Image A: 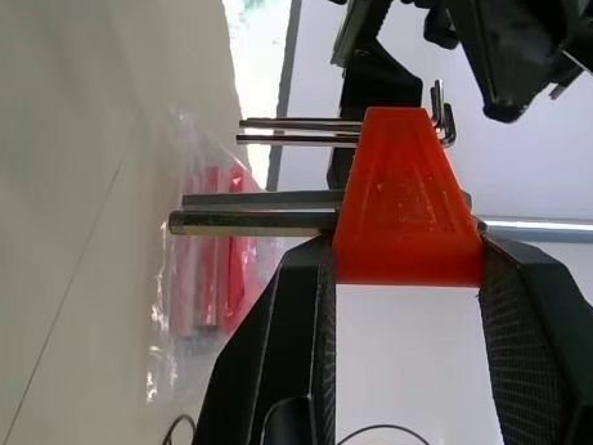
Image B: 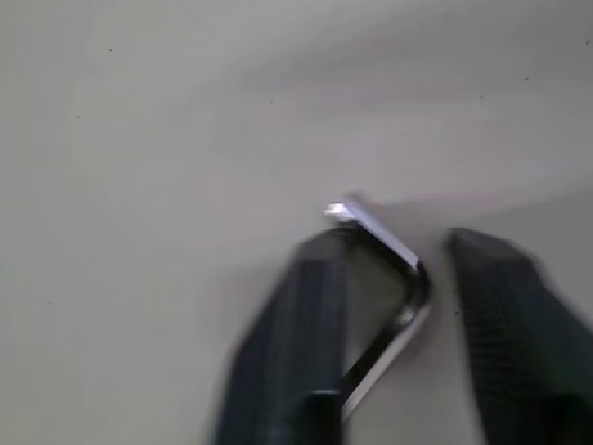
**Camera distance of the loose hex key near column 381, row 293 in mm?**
Approx. 99 mm

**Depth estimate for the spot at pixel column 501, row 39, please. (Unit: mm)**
Approx. 101 mm

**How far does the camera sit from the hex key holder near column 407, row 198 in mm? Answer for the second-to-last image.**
Approx. 101 mm

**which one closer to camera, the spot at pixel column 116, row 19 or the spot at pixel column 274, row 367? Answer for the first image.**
The spot at pixel column 274, row 367

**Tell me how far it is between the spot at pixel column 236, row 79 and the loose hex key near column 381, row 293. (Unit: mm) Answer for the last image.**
Approx. 52 mm

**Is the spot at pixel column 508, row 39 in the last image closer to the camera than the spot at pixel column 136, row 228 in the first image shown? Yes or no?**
Yes

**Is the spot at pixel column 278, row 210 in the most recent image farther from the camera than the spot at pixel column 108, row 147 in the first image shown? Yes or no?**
No

